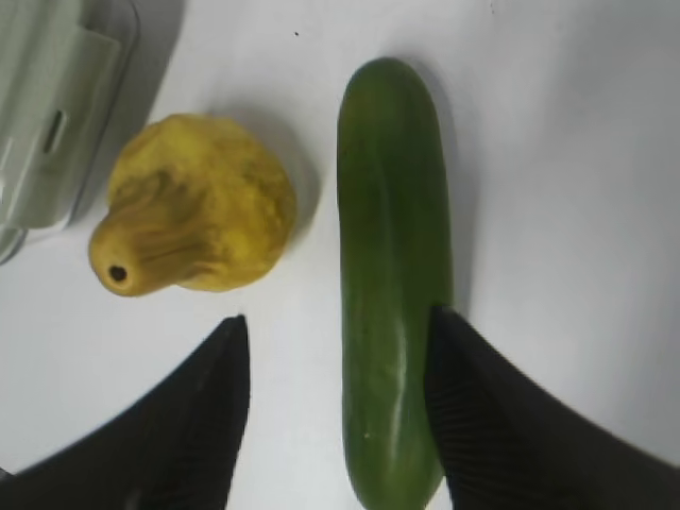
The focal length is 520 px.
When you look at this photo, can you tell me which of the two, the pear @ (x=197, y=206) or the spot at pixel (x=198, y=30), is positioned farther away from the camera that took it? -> The spot at pixel (x=198, y=30) is the more distant one.
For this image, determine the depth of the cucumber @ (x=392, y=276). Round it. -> Roughly 18 cm from the viewpoint.
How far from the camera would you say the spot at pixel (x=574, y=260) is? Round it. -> It's 20 cm away.
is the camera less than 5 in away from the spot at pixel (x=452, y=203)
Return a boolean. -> False
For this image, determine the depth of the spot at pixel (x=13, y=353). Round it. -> It's about 28 cm away.
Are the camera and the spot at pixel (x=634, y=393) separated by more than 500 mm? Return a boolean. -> False
